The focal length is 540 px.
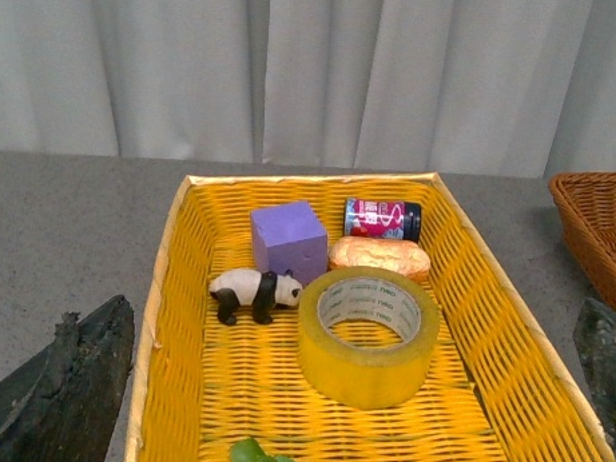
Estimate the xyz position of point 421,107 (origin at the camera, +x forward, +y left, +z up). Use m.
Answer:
(0.673, -0.144, 0.156)

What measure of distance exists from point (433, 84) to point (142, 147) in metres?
0.394

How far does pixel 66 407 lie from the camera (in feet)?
0.245

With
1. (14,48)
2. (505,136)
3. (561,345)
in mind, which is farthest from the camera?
(505,136)

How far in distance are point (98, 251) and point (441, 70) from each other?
44.9cm

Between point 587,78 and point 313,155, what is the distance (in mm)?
369

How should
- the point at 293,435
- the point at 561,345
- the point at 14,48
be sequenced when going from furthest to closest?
the point at 14,48, the point at 561,345, the point at 293,435

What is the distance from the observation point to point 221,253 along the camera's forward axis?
21.74 inches

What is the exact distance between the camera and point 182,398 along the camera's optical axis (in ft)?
1.225

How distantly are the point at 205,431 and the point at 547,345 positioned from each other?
25.2 centimetres

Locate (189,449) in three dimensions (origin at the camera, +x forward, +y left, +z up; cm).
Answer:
(35.3, 7.8, -14.4)

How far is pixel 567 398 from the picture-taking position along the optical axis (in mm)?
351

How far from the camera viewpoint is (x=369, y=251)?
0.484 meters

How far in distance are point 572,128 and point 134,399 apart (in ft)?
2.185

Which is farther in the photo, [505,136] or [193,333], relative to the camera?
[505,136]

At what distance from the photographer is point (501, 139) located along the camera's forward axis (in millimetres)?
705

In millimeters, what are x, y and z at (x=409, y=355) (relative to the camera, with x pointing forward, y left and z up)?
(386, -73, -90)

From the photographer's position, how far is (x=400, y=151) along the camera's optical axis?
0.714 m

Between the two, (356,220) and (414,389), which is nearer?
(414,389)

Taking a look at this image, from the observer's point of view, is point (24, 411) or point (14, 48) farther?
point (14, 48)

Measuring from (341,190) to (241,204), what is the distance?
11.0 cm

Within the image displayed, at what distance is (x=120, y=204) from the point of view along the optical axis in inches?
24.59

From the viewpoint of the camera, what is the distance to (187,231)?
1.674 feet
